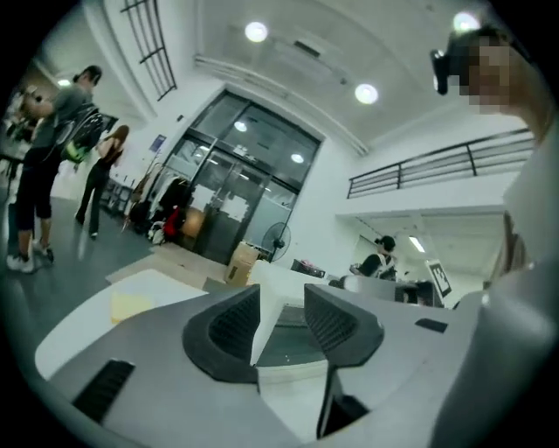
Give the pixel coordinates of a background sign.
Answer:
[438, 279]

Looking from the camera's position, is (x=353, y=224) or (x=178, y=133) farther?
(x=353, y=224)

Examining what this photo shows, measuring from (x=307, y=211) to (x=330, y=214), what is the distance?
744 millimetres

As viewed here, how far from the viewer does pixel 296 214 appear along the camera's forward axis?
127.63 inches

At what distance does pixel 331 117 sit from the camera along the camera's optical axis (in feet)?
10.24

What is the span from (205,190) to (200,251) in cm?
142.7

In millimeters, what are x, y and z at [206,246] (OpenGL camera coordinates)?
(-1756, -553, -2776)

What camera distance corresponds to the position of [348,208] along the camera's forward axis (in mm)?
3230

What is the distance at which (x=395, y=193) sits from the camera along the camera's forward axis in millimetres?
2137

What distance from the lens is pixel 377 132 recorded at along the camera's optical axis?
2.97 m

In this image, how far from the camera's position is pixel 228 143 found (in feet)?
9.67

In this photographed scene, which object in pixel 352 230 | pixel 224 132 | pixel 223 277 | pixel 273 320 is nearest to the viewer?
pixel 273 320

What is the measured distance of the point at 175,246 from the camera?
8.001 feet

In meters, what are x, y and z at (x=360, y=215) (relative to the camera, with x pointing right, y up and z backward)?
(1.883, 0.163, -2.935)

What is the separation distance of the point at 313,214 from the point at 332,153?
2.06 meters

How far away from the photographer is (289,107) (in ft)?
10.42

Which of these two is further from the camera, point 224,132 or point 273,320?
point 224,132

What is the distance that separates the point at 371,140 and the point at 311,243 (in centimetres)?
378.6
